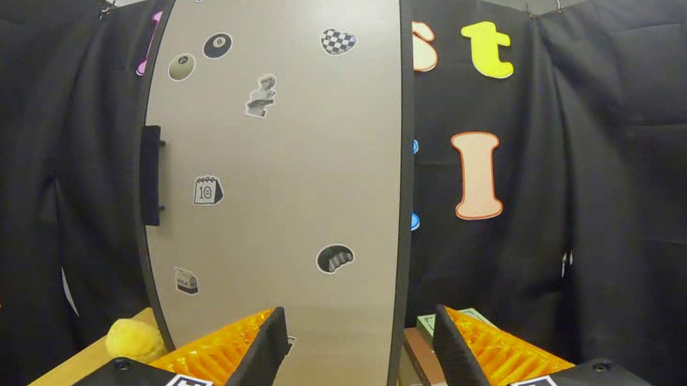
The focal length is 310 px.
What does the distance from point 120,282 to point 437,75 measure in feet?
4.507

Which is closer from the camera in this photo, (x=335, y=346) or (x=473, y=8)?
(x=335, y=346)

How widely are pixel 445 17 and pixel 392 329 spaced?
3.973 ft

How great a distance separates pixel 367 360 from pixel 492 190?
31.59 inches

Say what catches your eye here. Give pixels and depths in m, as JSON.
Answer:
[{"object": "dark vertical handle", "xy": [151, 175], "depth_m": 0.341}, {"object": "yellow fluffy ball", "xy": [133, 339], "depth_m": 0.503}]

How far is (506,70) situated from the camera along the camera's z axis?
96.3 centimetres

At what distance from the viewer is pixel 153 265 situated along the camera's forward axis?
38.0 cm

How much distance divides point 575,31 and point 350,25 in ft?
2.846

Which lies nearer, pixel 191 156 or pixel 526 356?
pixel 526 356

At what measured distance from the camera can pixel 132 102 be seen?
847 millimetres

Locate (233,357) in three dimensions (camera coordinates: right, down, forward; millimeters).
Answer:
(-43, 70, 94)

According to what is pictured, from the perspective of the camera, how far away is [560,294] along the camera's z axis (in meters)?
0.695

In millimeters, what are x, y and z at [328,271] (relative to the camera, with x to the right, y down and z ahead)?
(-20, 115, 382)

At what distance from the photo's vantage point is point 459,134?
992 millimetres

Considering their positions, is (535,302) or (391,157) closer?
(391,157)

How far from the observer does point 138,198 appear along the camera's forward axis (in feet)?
1.121

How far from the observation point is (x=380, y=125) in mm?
363

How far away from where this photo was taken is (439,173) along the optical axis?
1005mm
